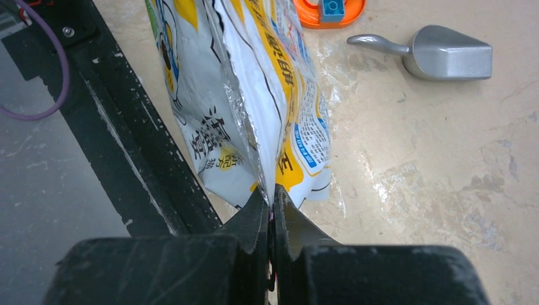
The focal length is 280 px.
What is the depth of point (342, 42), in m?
0.43
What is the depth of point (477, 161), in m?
0.44
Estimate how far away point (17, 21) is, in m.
0.37
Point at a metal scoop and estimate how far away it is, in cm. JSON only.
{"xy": [444, 56], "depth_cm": 42.2}
